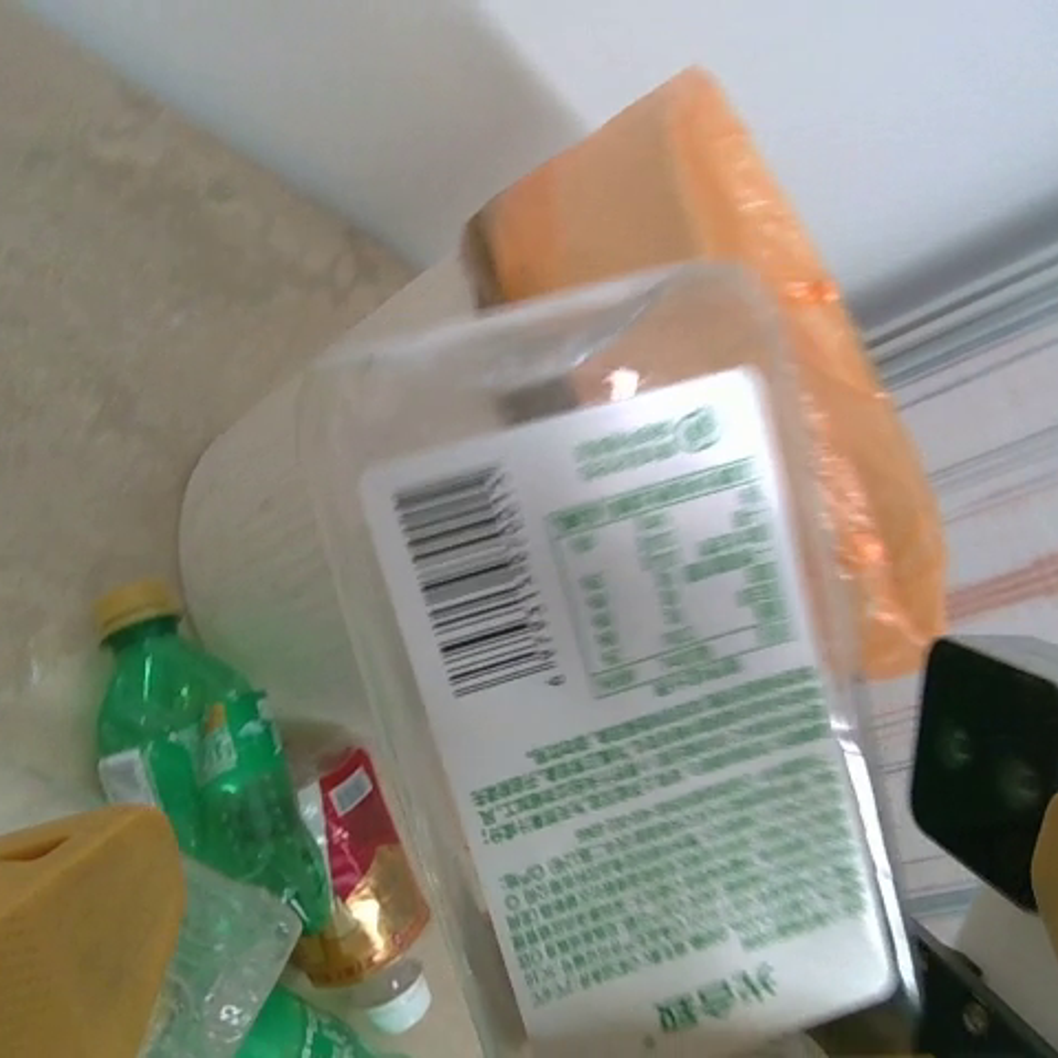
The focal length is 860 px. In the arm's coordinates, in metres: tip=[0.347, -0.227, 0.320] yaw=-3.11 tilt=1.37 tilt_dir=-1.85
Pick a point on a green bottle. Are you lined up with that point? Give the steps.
Green bottle: at (164, 688)
Spot straight below the gripper: left of the picture
Offset right in the picture ~ 0.072 m
Offset up in the picture ~ 0.146 m
Picture right, in the arm's axes = (cos(yaw), sin(yaw)) = (cos(-3.11), sin(-3.11)) = (-1.000, -0.032)
Picture up, in the arm's axes = (-sin(yaw), cos(yaw)) = (0.032, -1.000)
Move = offset right * picture right + offset up * picture up = 0.072 * (-1.000, -0.032) + 0.146 * (0.032, -1.000) = (-0.067, -0.148) m
Goal = tip + move = (0.347, -0.227) + (-0.067, -0.148) = (0.280, -0.375) m
Distance to move = sqrt((-0.067)**2 + (-0.148)**2) = 0.162 m
Lined up (within 0.02 m)? 0.162 >= 0.02, so no
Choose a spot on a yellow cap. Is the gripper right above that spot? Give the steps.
Yellow cap: at (144, 600)
Spot straight below the gripper: left of the picture
Offset right in the picture ~ 0.052 m
Offset up in the picture ~ 0.179 m
Picture right, in the arm's axes = (cos(yaw), sin(yaw)) = (cos(-3.11), sin(-3.11)) = (-1.000, -0.032)
Picture up, in the arm's axes = (-sin(yaw), cos(yaw)) = (0.032, -1.000)
Move = offset right * picture right + offset up * picture up = 0.052 * (-1.000, -0.032) + 0.179 * (0.032, -1.000) = (-0.046, -0.181) m
Goal = tip + move = (0.347, -0.227) + (-0.046, -0.181) = (0.301, -0.408) m
Distance to move = sqrt((-0.046)**2 + (-0.181)**2) = 0.187 m
Lined up (within 0.02 m)? 0.187 >= 0.02, so no
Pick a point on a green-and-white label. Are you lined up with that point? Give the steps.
Green-and-white label: at (589, 563)
Spot straight below the gripper: left of the picture
Offset right in the picture ~ -0.004 m
Offset up in the picture ~ 0.037 m
Picture right, in the arm's axes = (cos(yaw), sin(yaw)) = (cos(-3.11), sin(-3.11)) = (-1.000, -0.032)
Picture up, in the arm's axes = (-sin(yaw), cos(yaw)) = (0.032, -1.000)
Move = offset right * picture right + offset up * picture up = -0.004 * (-1.000, -0.032) + 0.037 * (0.032, -1.000) = (0.005, -0.037) m
Goal = tip + move = (0.347, -0.227) + (0.005, -0.037) = (0.352, -0.264) m
Distance to move = sqrt(0.005**2 + (-0.037)**2) = 0.037 m
Lined up (within 0.02 m)? 0.037 >= 0.02, so no
